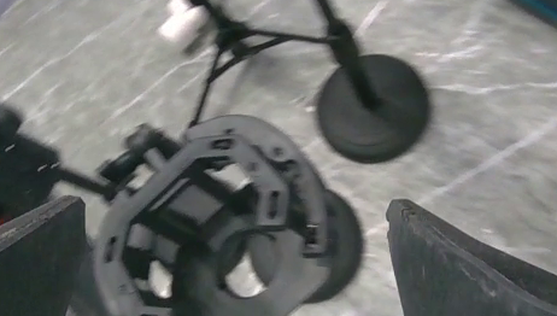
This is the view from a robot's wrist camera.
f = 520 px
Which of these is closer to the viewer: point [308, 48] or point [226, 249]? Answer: point [226, 249]
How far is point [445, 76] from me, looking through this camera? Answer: 499mm
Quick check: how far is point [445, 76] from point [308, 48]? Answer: 146mm
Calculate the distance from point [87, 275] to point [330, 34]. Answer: 378mm
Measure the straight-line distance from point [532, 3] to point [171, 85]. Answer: 382mm
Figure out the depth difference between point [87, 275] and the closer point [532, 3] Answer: 92mm
